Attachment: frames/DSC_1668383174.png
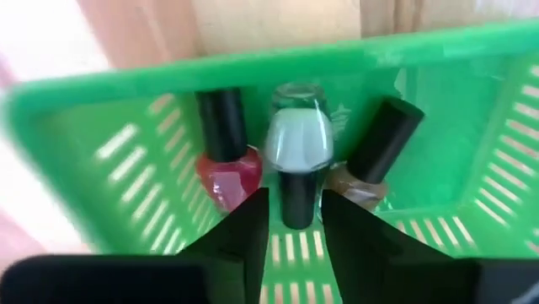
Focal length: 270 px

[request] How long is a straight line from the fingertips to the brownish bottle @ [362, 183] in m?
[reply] Looks like 0.028 m.
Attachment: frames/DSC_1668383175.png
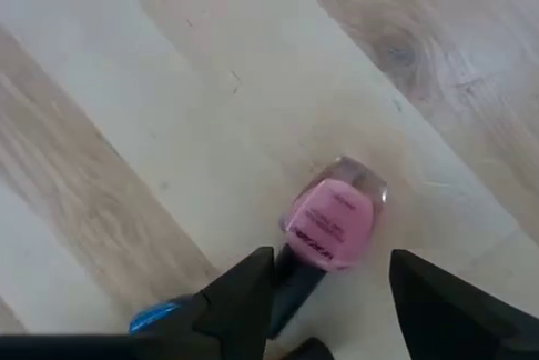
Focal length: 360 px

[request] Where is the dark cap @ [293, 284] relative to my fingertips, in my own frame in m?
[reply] 0.013 m left, 0.011 m down and 0.005 m forward to reach the dark cap @ [293, 284].
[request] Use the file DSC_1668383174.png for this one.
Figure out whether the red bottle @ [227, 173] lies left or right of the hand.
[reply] The red bottle @ [227, 173]? left.
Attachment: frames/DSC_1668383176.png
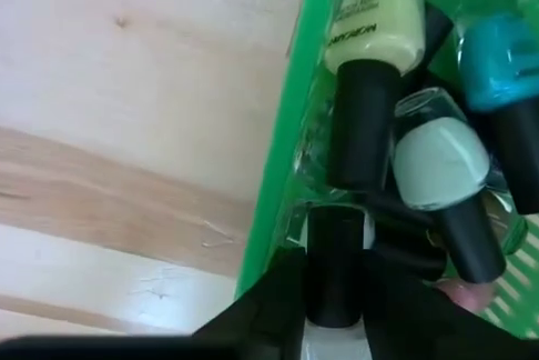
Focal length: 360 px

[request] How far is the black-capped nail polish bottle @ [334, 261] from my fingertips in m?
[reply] Estimated at 0.017 m.
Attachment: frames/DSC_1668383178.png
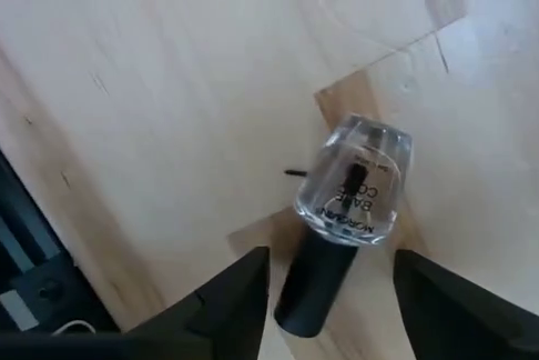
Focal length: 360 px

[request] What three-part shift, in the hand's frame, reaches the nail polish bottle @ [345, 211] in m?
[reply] 0.000 m right, 0.023 m up and 0.016 m back to get there.
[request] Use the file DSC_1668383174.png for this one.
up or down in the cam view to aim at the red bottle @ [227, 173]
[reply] Should be up.
